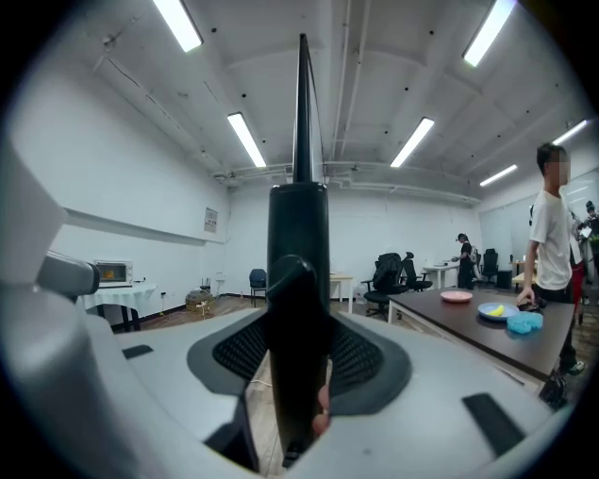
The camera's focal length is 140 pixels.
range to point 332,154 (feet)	9
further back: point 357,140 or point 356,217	point 356,217
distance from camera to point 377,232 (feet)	11
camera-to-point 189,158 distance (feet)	7
